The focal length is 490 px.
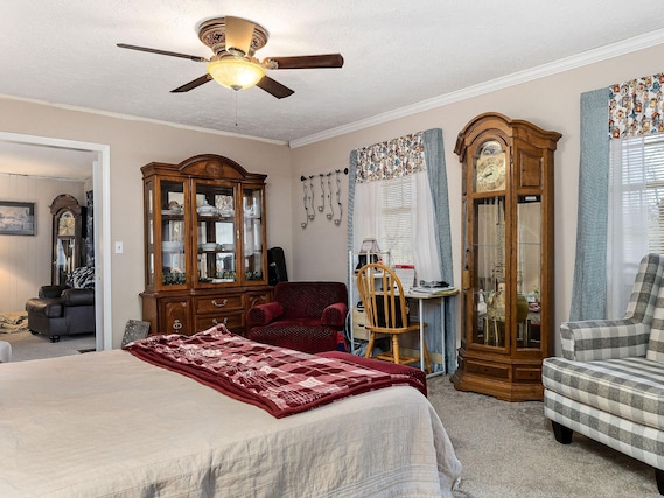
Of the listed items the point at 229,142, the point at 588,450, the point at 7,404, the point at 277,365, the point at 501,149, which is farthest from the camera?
the point at 229,142

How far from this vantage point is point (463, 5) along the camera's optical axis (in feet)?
8.77

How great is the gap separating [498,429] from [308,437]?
1.83 meters

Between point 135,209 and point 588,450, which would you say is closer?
point 588,450

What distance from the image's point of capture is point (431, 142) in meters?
4.38

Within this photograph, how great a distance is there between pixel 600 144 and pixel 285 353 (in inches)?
102

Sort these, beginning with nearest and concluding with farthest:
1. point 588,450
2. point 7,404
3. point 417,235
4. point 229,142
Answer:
point 7,404 → point 588,450 → point 417,235 → point 229,142

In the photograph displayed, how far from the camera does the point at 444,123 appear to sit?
4.34 m

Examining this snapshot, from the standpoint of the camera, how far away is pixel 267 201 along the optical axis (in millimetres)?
5893

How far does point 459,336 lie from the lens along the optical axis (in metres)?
4.23

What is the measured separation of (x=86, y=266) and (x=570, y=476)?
23.1 ft

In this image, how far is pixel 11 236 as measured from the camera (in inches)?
306

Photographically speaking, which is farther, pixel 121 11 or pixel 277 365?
pixel 121 11

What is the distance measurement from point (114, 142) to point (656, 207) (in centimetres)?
448

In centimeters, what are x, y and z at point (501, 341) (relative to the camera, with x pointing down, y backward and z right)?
(68, -361, 124)

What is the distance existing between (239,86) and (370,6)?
0.84 metres

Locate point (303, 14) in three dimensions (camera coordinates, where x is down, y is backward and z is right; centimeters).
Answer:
(-131, -276, -16)

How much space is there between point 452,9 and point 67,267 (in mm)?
7324

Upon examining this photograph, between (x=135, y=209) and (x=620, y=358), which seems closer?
(x=620, y=358)

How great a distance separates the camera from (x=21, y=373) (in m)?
2.19

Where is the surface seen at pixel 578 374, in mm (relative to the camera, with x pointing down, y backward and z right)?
(645, -2513, 1261)

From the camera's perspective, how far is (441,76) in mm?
3786

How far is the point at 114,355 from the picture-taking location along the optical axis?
2.56 meters
